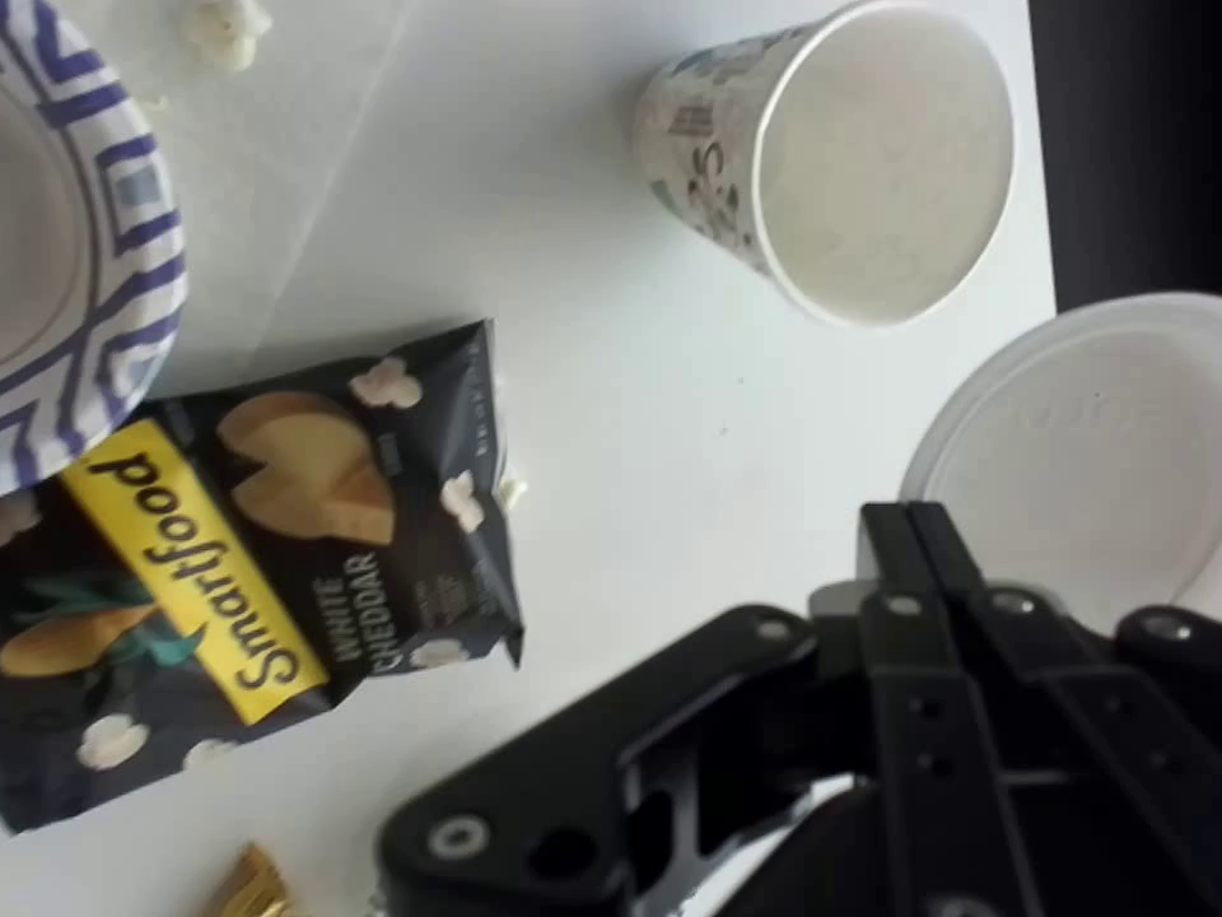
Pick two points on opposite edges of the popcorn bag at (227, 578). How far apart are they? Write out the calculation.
True span ≈ 11.1 cm
Edge pixels: (167, 400), (279, 728)
Apparent span = sqrt((279 - 167)^2 + (728 - 400)^2) = 347 px
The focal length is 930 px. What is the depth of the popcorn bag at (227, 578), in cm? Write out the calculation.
Distance from the camera = focal length * true span / apparent span = 930 * 11.1 / 347 = 29.7 cm
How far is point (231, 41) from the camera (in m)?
0.26
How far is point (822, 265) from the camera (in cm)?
27.8
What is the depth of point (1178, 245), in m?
0.86
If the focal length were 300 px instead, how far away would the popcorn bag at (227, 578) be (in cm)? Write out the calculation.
Distance from the camera = focal length * true span / apparent span = 300 * 11.1 / 347 = 9.6 cm
